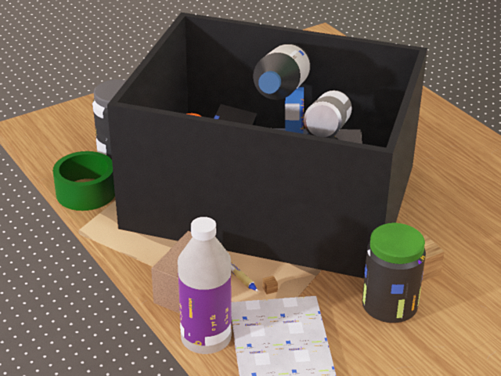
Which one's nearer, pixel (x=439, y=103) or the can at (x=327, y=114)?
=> The can at (x=327, y=114)
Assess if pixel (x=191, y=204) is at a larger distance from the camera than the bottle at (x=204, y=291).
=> Yes
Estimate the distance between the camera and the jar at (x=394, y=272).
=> 1.30 metres
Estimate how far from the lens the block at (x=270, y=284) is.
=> 1.39 metres
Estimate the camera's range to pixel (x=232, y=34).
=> 1.60 metres
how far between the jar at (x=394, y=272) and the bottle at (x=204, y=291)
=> 0.25 metres
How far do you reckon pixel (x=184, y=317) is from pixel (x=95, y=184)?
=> 0.33 metres
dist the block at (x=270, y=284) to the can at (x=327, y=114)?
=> 0.25 metres
